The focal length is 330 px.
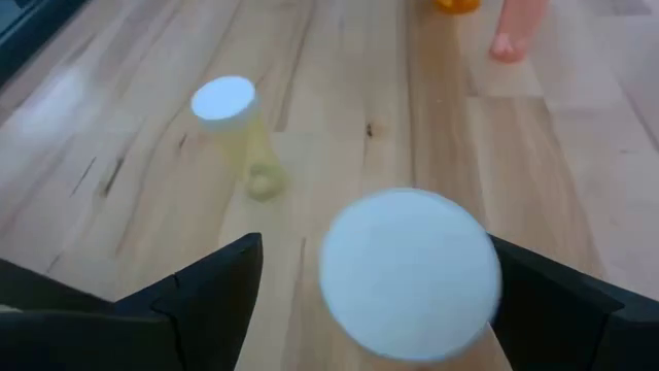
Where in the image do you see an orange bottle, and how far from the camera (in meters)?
[409, 273], 0.081 meters

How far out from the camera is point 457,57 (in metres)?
0.227

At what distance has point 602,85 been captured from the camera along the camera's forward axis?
0.646 ft

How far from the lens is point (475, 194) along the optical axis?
0.167 meters

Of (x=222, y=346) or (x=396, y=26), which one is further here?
(x=396, y=26)

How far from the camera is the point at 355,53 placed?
0.794 feet

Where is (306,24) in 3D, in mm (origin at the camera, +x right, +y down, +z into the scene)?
(-22, -134, 271)

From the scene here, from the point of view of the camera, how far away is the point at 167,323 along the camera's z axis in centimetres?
5.7

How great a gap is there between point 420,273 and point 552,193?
12.0cm

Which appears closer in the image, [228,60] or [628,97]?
[628,97]

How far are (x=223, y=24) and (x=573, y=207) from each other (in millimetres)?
288

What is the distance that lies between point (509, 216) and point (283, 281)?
0.362ft

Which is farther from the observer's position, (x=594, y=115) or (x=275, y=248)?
(x=594, y=115)

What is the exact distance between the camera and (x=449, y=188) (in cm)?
17.0

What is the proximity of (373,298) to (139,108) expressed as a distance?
0.230 meters

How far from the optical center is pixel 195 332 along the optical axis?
0.217 ft

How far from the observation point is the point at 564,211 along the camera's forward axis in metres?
0.156

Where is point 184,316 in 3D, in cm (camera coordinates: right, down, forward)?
(-2.8, 2.4, 6.2)
